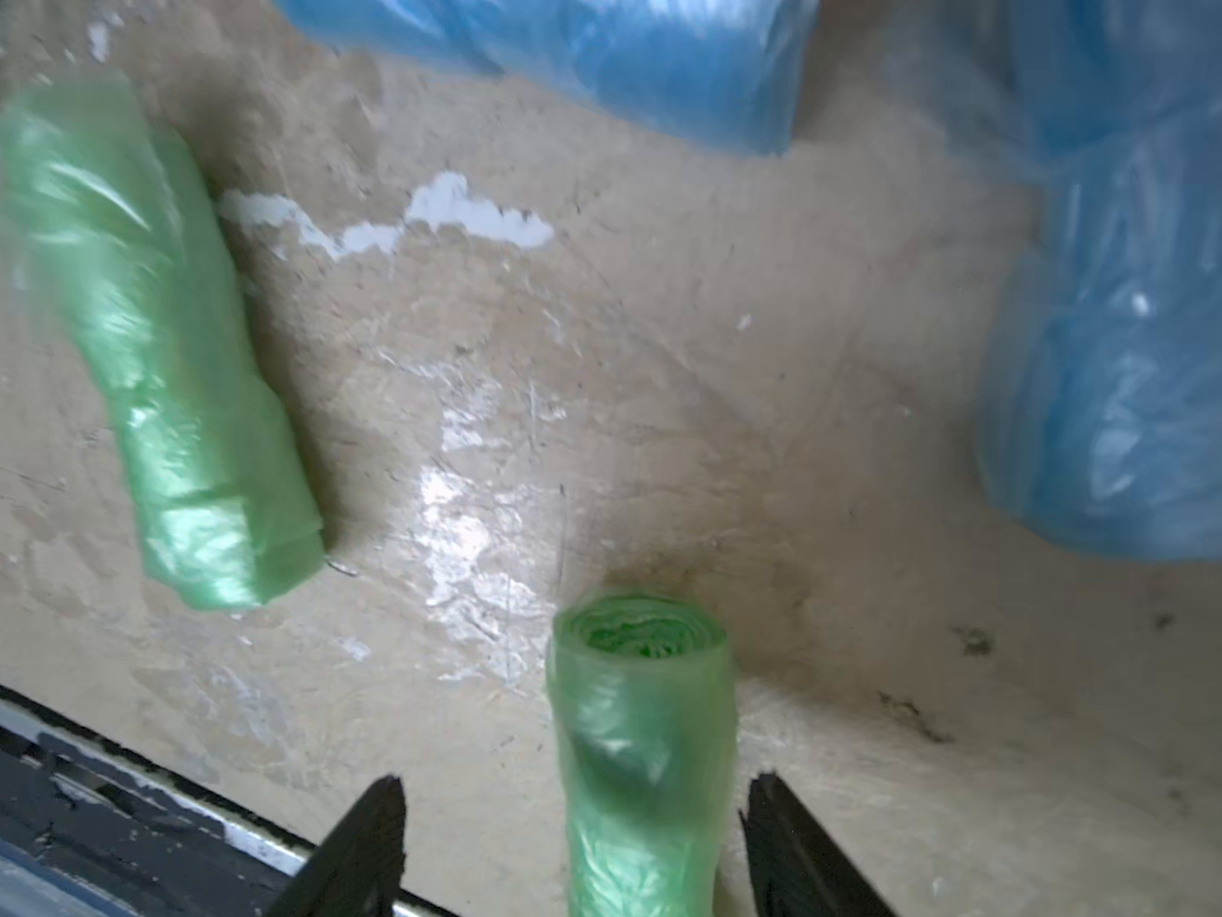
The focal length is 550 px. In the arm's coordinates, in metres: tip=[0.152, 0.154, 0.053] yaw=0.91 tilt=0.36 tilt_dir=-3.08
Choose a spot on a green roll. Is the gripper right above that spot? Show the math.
Green roll: at (639, 727)
Where the gripper would land: (593, 755)
Offset right in the image ~ 0.009 m
Offset up in the image ~ 0.007 m
Image right, in the arm's axes = (cos(yaw), sin(yaw)) = (cos(0.91), sin(0.91)) = (0.614, 0.790)
Image up, in the arm's axes = (-sin(yaw), cos(yaw)) = (-0.790, 0.614)
Move = offset right * image right + offset up * image up = 0.009 * (0.614, 0.790) + 0.007 * (-0.790, 0.614) = (0.000, 0.011) m
New position = tip + move = (0.152, 0.154) + (0.000, 0.011) = (0.152, 0.165) m
Length of the move = sqrt(0.000**2 + 0.011**2) = 0.011 m
Lined up (within 0.02 m)? 0.011 < 0.02, so yes
